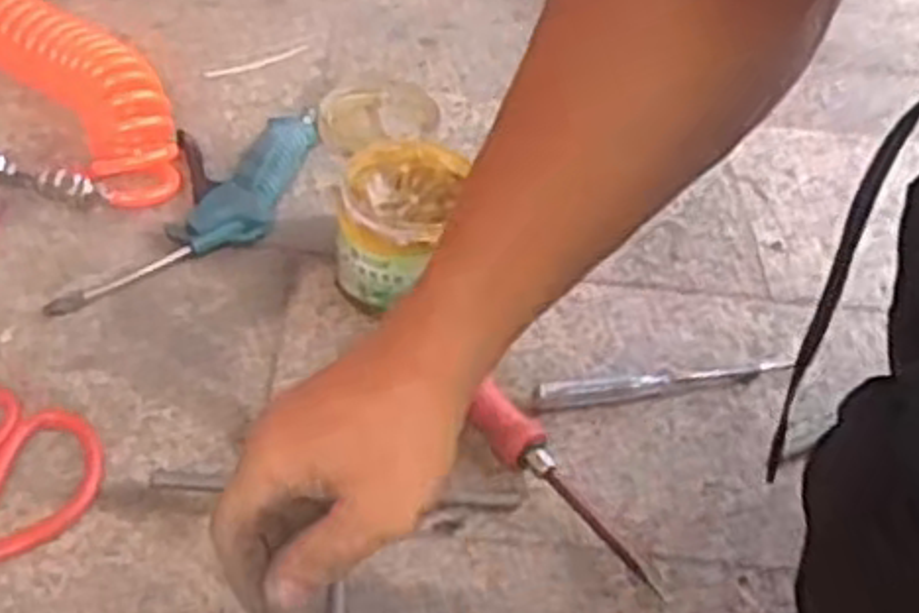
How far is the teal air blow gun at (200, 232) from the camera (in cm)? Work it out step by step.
Opposite edges: (58, 317), (310, 112)
True span ≈ 20.6 cm
Apparent span = √((310 - 58)² + (317 - 112)²) = 325 px
Focal length ≈ 1190 px
Distance from the camera = focal length × true span / apparent span = 1190 × 20.6 / 325 = 75.4 cm
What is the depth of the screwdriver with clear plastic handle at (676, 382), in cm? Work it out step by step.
Opposite edges: (528, 402), (789, 369)
True span ≈ 14.9 cm
Apparent span = √((789 - 528)² + (402 - 369)²) = 263 px
Distance from the camera = focal length × true span / apparent span = 1190 × 14.9 / 263 = 67.4 cm
